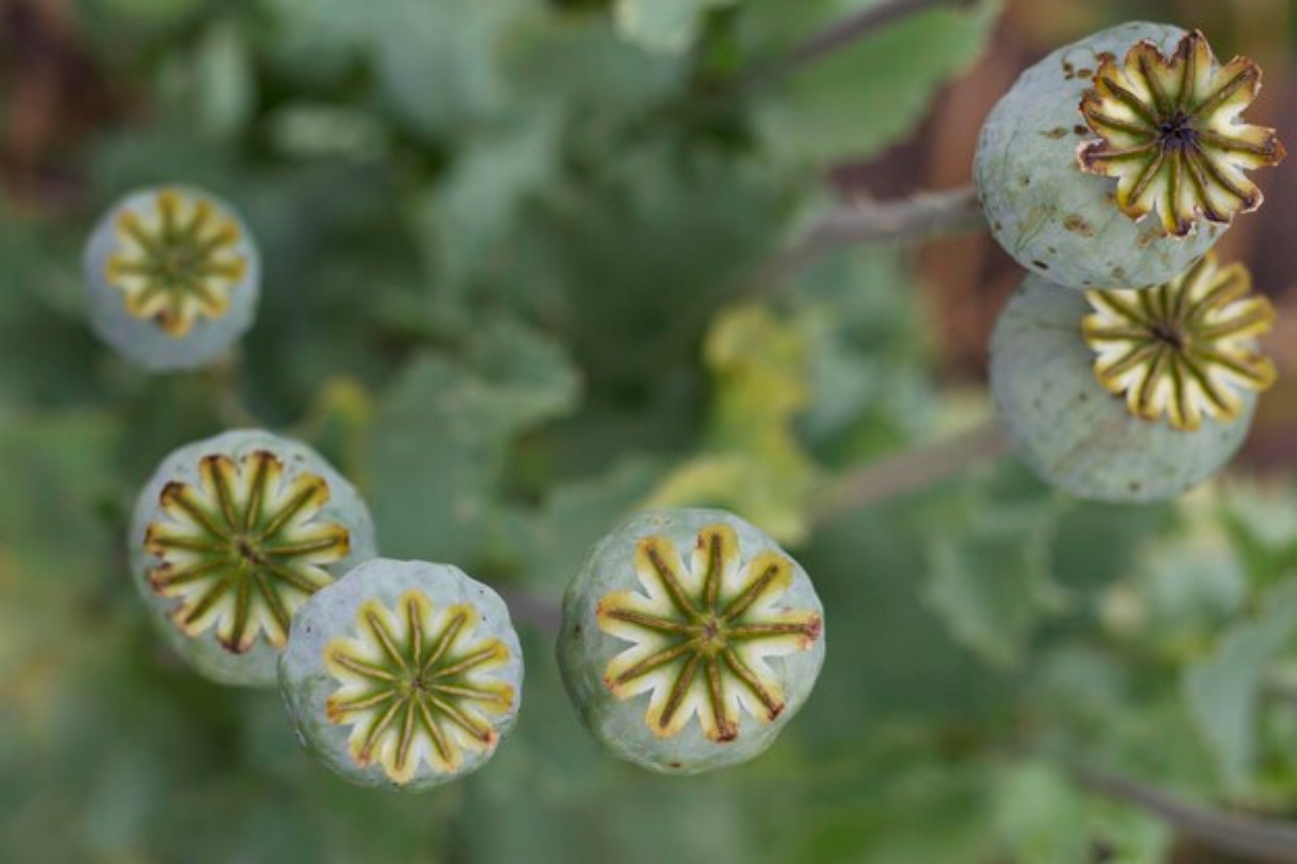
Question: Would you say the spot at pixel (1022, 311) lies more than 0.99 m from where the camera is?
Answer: no

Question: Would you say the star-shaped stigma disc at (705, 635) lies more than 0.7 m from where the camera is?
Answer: no

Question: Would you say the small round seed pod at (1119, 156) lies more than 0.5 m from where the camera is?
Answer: no

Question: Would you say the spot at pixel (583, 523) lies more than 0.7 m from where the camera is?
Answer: no

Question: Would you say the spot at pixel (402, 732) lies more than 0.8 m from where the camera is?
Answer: no

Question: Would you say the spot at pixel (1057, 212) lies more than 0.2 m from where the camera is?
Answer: yes

